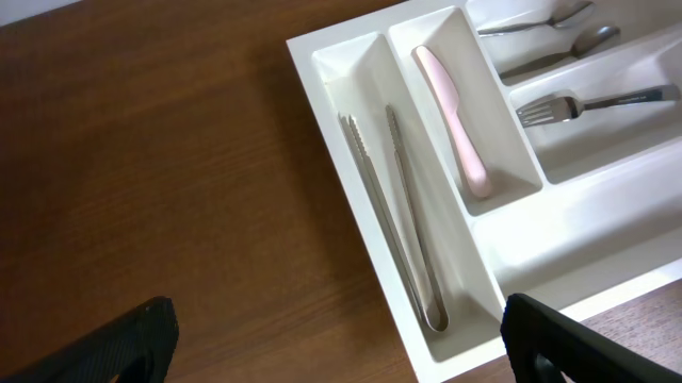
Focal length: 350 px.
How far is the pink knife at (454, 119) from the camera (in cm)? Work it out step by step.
True size ≈ 17.2 cm
Opposite edges: (425, 47), (486, 196)
Apparent size = √((486 − 425)² + (196 − 47)²) = 161 px
Distance = focal length × true size ÷ apparent size = 350 × 17.2 ÷ 161 = 37.4 cm
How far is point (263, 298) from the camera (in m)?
0.340
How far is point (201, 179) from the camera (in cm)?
35.5
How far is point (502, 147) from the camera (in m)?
0.343
